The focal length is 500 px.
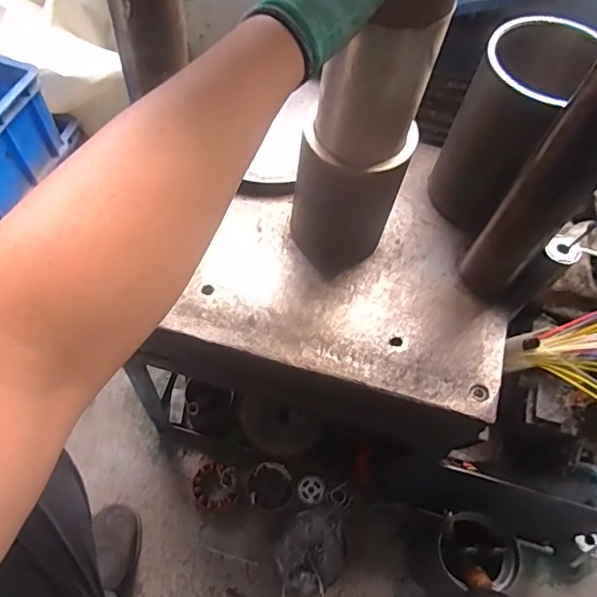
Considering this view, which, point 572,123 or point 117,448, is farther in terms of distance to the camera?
point 117,448

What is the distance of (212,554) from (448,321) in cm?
57.2

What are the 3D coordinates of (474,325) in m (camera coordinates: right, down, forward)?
(0.201, 0.035, 0.599)

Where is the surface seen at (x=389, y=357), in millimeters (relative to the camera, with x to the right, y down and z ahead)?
(100, 68, 565)

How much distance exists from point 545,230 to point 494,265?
77mm

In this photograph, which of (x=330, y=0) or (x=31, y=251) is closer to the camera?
(x=31, y=251)

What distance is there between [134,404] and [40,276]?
0.794 meters

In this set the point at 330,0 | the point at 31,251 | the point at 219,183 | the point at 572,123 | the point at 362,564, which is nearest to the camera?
the point at 31,251

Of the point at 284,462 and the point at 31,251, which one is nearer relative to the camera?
the point at 31,251

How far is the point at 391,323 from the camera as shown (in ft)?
1.926

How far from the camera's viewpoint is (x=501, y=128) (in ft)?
1.842

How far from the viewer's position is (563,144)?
0.463m

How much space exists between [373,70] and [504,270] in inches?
10.96

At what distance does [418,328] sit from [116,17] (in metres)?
0.425

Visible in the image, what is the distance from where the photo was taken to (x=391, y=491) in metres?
0.878

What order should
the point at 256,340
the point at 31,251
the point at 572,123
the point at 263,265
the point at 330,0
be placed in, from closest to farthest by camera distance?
1. the point at 31,251
2. the point at 330,0
3. the point at 572,123
4. the point at 256,340
5. the point at 263,265

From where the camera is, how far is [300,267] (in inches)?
24.28

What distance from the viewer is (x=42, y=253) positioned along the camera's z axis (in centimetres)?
21.9

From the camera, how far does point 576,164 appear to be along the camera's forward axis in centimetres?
46.5

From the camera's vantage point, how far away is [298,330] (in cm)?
57.1

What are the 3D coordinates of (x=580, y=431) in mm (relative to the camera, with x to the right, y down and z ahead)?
(349, 169, 636)

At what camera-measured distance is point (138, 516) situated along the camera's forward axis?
83.2 centimetres

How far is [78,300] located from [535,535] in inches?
38.47
